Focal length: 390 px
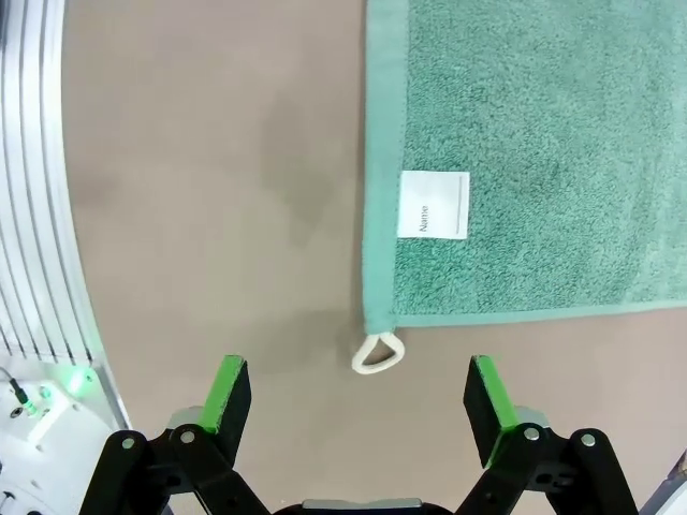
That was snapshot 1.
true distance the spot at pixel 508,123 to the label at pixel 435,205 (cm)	5.4
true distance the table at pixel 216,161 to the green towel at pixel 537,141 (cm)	15.4
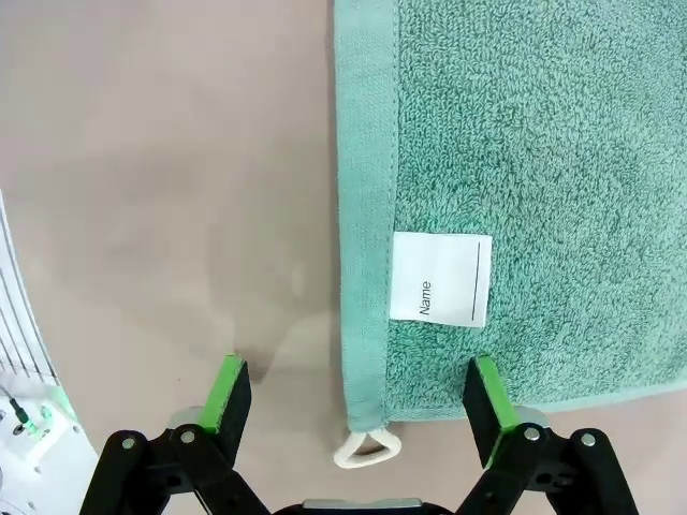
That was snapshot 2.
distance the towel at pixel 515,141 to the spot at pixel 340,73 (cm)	5.7
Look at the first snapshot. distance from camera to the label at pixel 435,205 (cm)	17.7
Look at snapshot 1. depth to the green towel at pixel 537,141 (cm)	16.8
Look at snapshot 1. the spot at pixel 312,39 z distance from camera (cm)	14.8
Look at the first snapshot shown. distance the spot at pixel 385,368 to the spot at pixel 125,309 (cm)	15.1
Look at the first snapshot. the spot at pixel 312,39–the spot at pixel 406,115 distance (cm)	5.4
